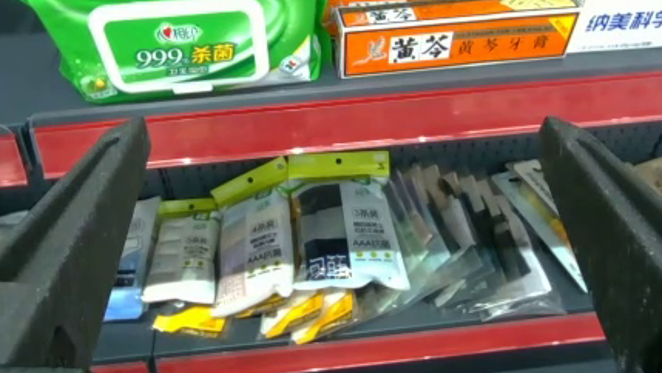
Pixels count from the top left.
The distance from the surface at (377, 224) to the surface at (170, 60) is 20.5 inches.
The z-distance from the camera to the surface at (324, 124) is 16.7 inches.
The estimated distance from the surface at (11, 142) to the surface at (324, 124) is 9.8 inches.
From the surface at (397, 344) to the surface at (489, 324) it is 7.0 inches.
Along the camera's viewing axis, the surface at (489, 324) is 36.9 inches out.
